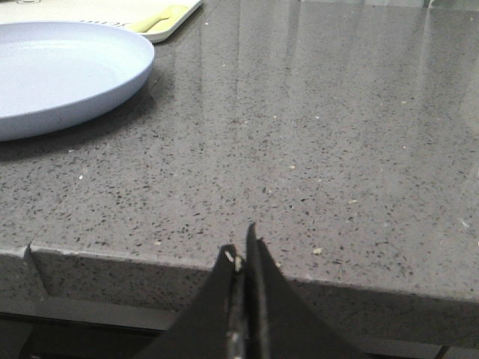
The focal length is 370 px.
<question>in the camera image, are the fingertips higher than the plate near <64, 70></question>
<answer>no</answer>
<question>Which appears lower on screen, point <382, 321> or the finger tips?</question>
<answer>point <382, 321></answer>
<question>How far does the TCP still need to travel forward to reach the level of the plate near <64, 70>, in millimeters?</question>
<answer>269</answer>
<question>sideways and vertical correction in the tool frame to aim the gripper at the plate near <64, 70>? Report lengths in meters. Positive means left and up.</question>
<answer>(0.171, 0.036)</answer>
